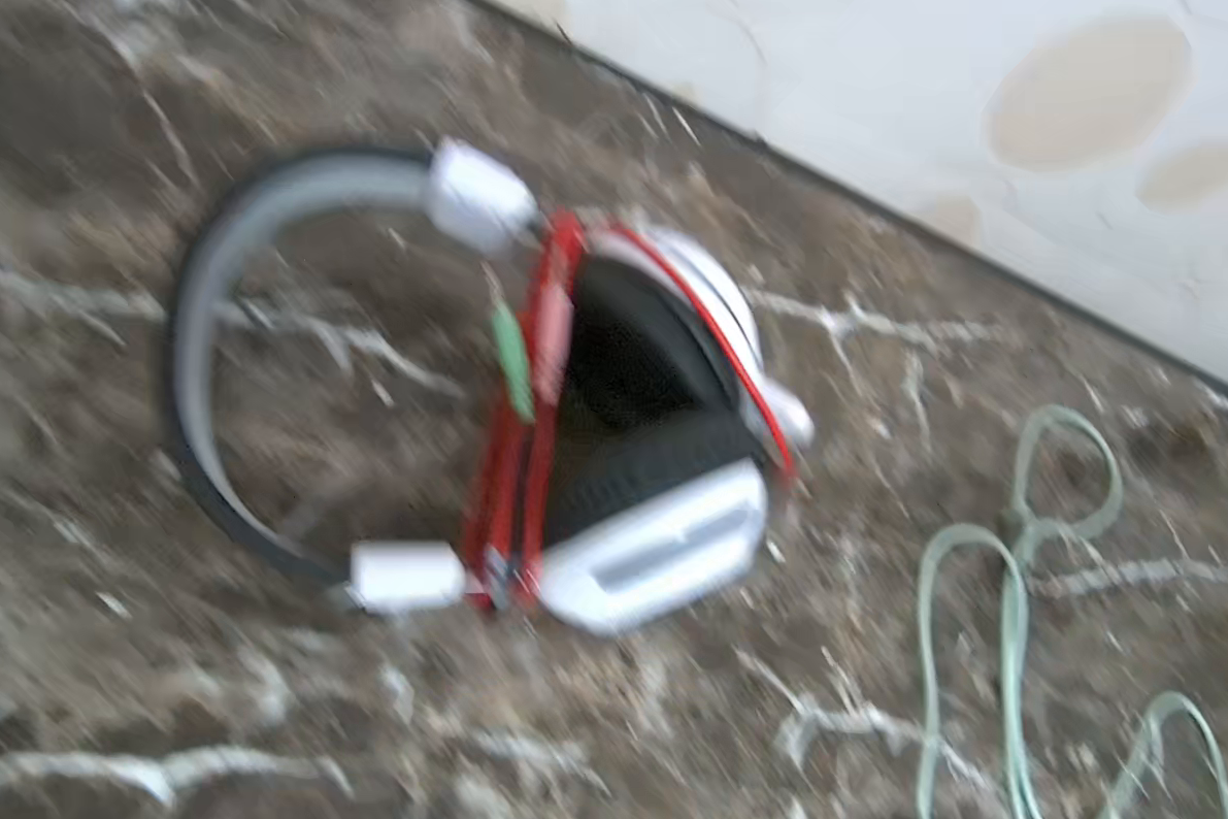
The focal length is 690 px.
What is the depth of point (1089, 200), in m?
0.496
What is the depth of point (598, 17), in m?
0.412
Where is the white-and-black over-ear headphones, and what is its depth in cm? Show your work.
Location: (637, 327)
Edge pixels: (178, 280), (766, 520)
Size in pixels = sqrt((766 - 178)**2 + (520 - 280)**2) = 635 px
Real size ~ 21.9 cm
Distance from the camera = focal length * real size / size in pixels = 690 * 21.9 / 635 = 23.8 cm
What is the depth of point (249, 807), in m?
0.238
